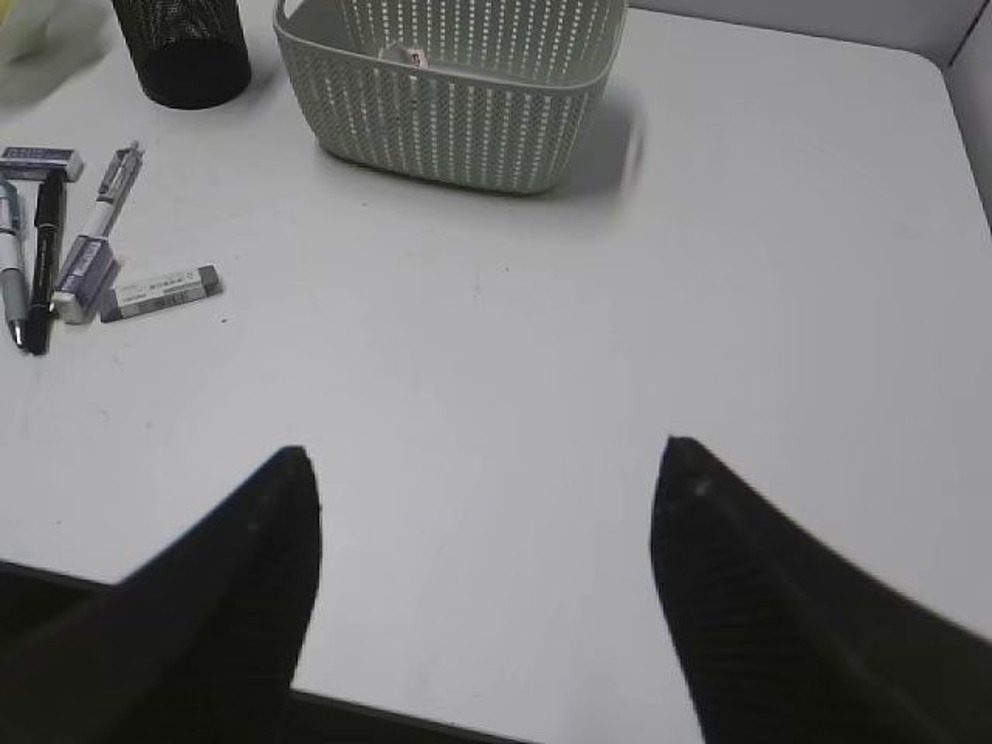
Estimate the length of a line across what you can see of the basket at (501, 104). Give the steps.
Actual size ≈ 18.8 cm
Edge pixels: (296, 96), (600, 96)
Apparent size = 600 - 296 = 304 px
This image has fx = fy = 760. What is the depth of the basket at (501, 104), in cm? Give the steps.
Distance from the camera = focal length * actual size / apparent size = 760 * 18.8 / 304 = 47.0 cm
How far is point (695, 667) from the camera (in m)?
0.104
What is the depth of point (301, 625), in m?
0.111
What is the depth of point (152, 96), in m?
0.540
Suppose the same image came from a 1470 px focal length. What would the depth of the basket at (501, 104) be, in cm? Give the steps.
Distance from the camera = focal length * actual size / apparent size = 1470 * 18.8 / 304 = 90.9 cm
